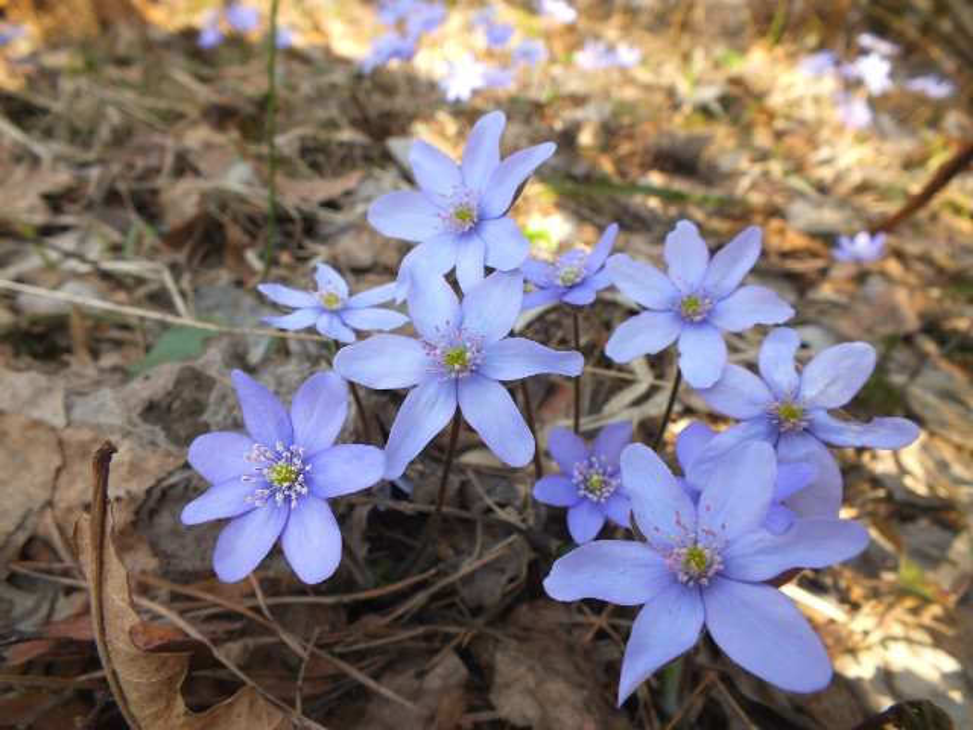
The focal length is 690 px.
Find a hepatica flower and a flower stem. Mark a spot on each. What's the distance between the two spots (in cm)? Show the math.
Hepatica flower: pixel (709, 571), depth ≈ 6.6 cm
Flower stem: pixel (440, 498), depth ≈ 8.2 cm
Difference in the image plane ≈ 2.7 cm
Depth difference = 8.2 - 6.6 = 1.6 cm
Total distance = √(difference in the image plane² + depth difference²) = √(2.7² + 1.6²) = 3.1 cm
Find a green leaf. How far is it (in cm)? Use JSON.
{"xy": [174, 347], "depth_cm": 11.0}
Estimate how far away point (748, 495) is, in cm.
6.7
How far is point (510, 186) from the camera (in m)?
0.082
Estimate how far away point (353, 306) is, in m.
0.090
